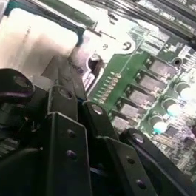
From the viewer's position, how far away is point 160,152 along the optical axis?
12.9 cm

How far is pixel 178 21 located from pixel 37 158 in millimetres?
117

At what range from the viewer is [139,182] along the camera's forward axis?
0.094m

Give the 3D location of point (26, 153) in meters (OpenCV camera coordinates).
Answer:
(-0.021, 0.017, 0.086)

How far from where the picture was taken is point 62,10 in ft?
0.505

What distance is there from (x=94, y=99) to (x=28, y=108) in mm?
78

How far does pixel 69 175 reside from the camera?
7.7 centimetres

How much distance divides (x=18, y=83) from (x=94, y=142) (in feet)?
0.120

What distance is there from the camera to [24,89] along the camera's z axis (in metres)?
0.110

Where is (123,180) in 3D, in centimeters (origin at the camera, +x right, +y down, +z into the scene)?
(0.7, 2.5, 9.0)

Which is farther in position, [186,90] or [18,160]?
[186,90]

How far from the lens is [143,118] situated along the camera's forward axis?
0.650ft

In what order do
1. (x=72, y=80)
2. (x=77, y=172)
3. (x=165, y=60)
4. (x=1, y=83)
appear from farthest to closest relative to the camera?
(x=165, y=60)
(x=72, y=80)
(x=1, y=83)
(x=77, y=172)

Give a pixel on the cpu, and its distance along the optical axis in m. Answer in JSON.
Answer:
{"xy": [24, 43], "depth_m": 0.155}

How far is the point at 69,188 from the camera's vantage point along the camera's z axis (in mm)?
73

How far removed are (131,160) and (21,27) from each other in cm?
9.1

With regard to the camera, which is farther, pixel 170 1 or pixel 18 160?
pixel 170 1

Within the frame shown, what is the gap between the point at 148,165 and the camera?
118 millimetres
